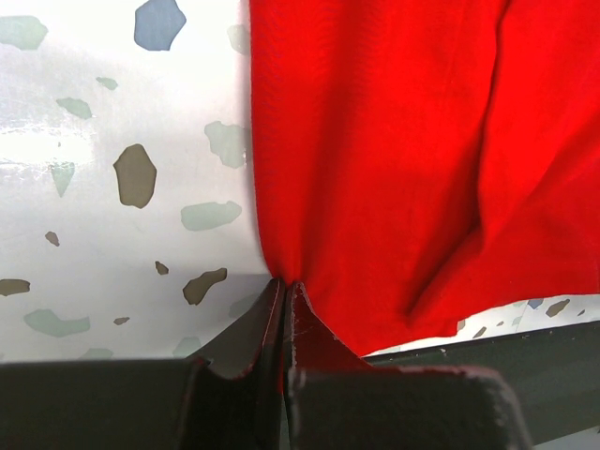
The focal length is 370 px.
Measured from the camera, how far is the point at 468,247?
0.557 feet

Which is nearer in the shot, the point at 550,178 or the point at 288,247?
the point at 288,247

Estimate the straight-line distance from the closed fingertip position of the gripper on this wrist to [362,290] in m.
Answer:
0.04

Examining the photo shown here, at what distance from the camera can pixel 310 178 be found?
0.442 ft

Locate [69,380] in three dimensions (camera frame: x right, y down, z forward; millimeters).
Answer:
(-21, 14, 32)

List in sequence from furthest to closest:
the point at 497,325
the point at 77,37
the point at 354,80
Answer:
the point at 497,325
the point at 354,80
the point at 77,37

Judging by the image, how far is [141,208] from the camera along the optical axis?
0.394 feet

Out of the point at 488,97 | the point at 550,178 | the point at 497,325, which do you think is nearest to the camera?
the point at 488,97

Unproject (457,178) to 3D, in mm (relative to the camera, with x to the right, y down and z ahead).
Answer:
(66, -21, 158)

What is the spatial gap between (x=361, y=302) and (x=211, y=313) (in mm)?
65

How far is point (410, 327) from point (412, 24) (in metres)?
0.13

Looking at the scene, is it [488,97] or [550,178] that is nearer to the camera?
[488,97]

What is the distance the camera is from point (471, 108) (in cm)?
14.5

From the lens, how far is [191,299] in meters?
0.14

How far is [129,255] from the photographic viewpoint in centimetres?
12.5

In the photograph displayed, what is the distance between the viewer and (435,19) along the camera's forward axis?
12.6cm

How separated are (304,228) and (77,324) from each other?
0.09 metres

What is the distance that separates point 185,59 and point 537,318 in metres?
0.24

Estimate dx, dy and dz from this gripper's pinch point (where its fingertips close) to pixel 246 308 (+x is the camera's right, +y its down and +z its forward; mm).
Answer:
(-16, 9, 2)

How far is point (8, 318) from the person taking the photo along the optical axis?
0.391 feet

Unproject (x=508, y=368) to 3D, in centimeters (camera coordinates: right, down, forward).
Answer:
(13.2, 9.2, 23.5)

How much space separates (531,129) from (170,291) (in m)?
0.16

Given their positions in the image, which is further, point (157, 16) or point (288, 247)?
point (288, 247)

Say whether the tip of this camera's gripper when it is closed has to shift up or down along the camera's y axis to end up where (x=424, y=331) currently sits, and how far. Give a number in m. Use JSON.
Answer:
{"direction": "down", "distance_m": 0.028}

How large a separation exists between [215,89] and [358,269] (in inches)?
3.54

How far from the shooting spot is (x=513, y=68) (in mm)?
143

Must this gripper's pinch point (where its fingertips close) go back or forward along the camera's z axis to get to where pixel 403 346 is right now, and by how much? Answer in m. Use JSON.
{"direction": "forward", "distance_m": 0.044}
